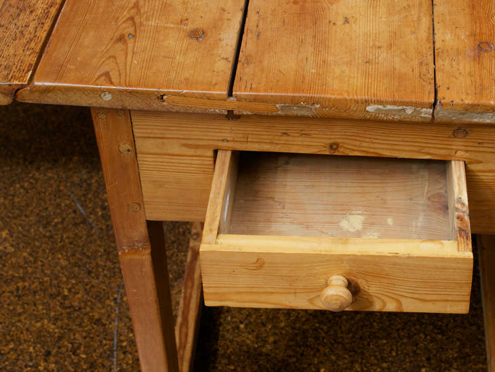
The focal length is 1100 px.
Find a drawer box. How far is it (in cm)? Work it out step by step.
Pixel: (338, 234)
Endpoints: (206, 228), (468, 238)
Span in the image = √((468 − 206)² + (238 − 228)²) = 262 px
Real span ≈ 28.0 cm
Depth = focal length × real span ÷ span in the image = 1100 × 28.0 ÷ 262 = 117.6 cm
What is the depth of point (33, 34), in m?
1.207
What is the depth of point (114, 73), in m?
1.167
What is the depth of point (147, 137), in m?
1.236
